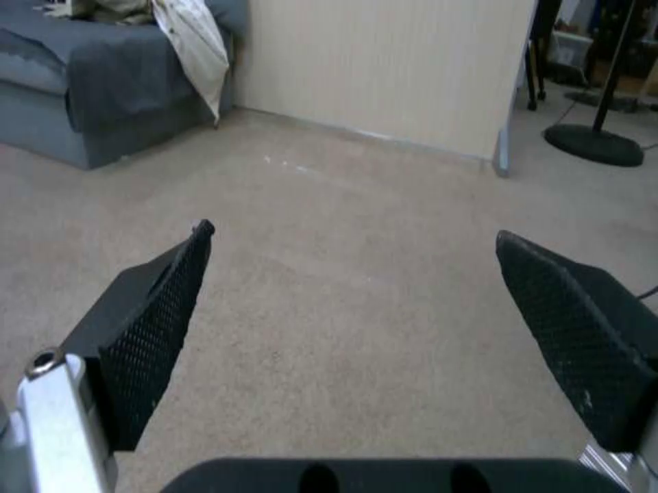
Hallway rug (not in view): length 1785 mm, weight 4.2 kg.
- Tell me the distance from the viewpoint to the cream wall panel seen at 384,61.
- 1.270 metres
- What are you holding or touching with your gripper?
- Nothing, it's empty
- Not the pixel distance, the real one: how far is the blue sofa seen at 82,81 from the pale cloth seen at 195,44?
- 0.390 metres
- Depth of the pale cloth seen at 195,44 from the viewer?
- 1.140 metres
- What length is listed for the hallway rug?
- The hallway rug's listed length is 1785 mm.
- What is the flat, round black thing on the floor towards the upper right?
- The base of a stand
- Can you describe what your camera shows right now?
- My open gripper is above a mostly empty beige floor, with a black textured finger on each side. Behind it are a blue-grey sofa with fabric draped over it and a cream panel. At the upper right there is a dark pole on a round black base, with some clutter further back.
